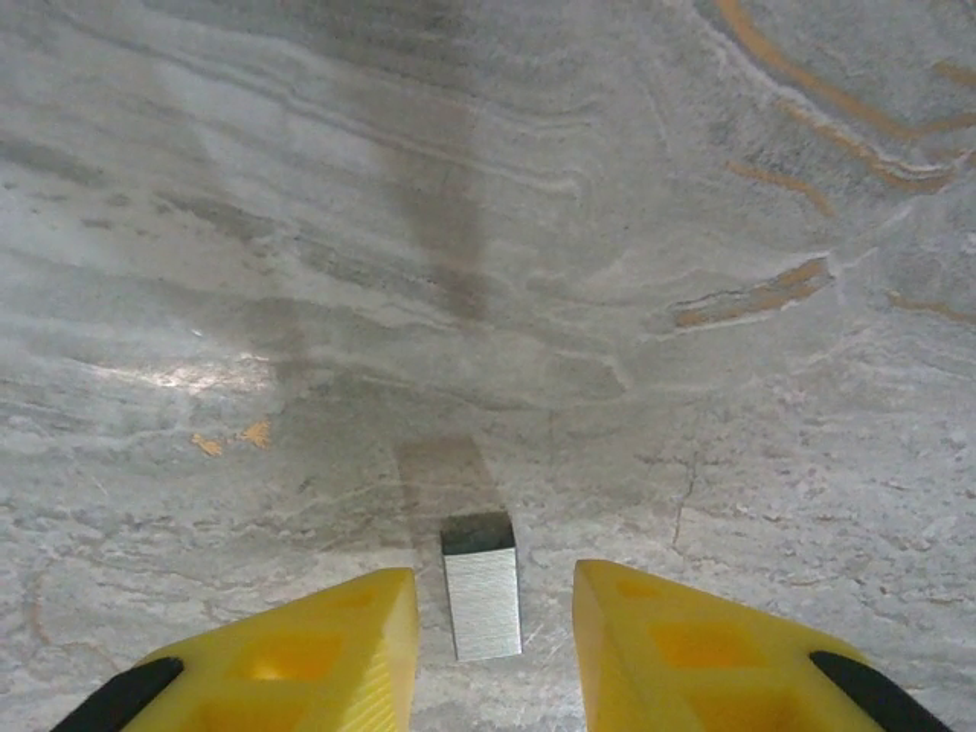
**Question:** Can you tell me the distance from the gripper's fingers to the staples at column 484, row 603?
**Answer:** 19 millimetres

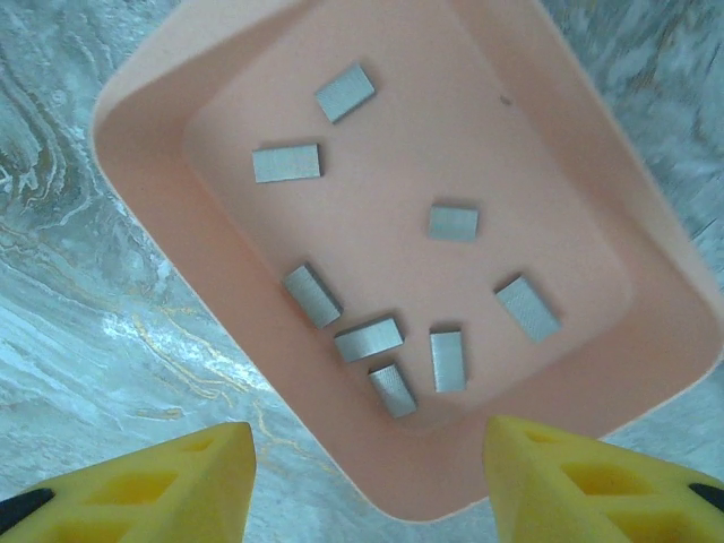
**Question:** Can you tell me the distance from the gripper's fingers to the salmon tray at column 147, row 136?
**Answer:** 130 millimetres

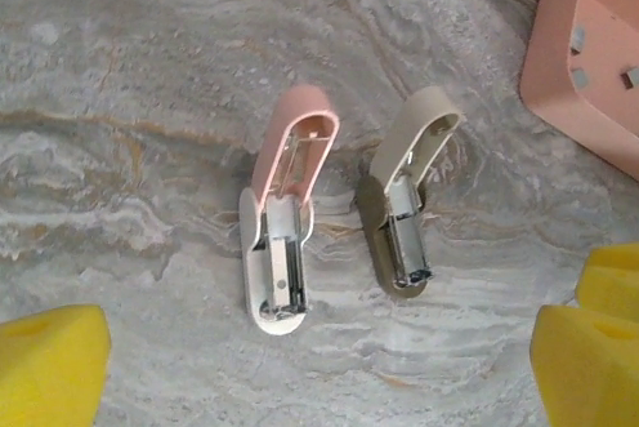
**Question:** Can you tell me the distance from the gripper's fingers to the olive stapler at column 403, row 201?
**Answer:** 165 millimetres

